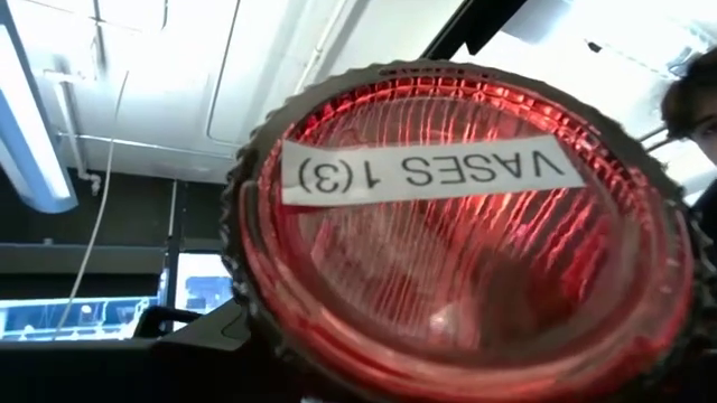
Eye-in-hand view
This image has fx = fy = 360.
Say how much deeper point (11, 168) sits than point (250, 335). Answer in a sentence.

Depth difference is 1.44 m.

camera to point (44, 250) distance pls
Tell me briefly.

2.51 m.

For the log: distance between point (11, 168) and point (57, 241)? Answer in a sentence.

They're about 1.36 m apart.

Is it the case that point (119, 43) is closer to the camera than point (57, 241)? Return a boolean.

true

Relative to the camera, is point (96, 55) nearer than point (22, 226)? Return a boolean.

true

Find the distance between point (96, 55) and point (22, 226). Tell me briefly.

Somewhere around 1.41 m.

